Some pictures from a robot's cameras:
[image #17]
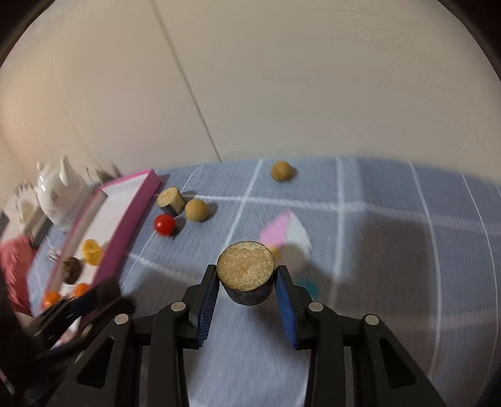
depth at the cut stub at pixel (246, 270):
11.1 cm
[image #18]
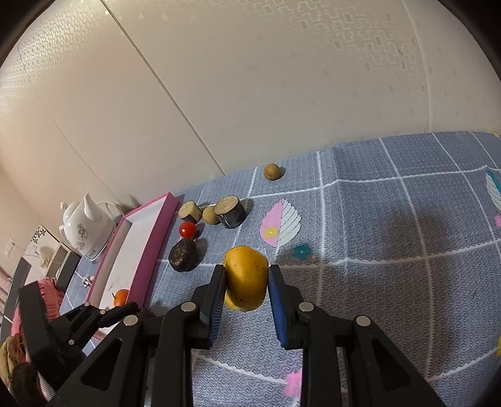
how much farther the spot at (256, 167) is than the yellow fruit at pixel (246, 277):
21.3 cm
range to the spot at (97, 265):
42.0 cm
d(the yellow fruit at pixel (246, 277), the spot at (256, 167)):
24.5 cm
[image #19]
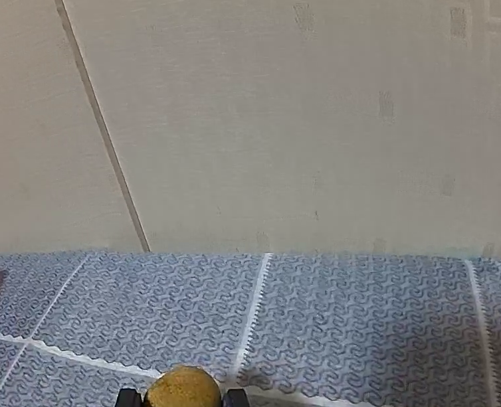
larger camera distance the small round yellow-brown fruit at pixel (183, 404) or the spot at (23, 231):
The spot at (23, 231)
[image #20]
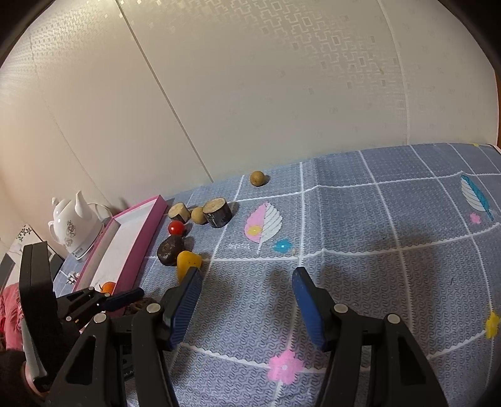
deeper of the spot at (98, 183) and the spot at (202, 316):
The spot at (98, 183)
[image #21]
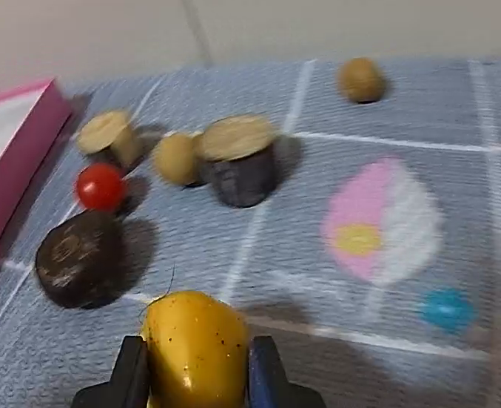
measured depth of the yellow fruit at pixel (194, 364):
10.6 cm
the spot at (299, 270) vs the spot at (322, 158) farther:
The spot at (322, 158)
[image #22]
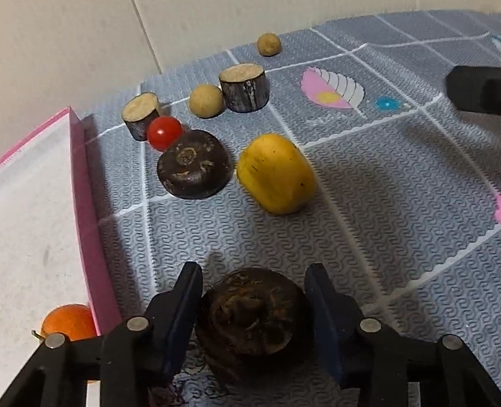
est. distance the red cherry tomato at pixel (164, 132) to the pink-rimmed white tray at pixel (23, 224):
15.3 cm
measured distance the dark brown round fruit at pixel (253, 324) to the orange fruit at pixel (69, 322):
8.0 cm
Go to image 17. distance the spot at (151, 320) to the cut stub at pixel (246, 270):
6.1 cm
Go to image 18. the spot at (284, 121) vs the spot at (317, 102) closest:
The spot at (317, 102)
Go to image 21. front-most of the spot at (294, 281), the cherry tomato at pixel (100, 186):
The spot at (294, 281)
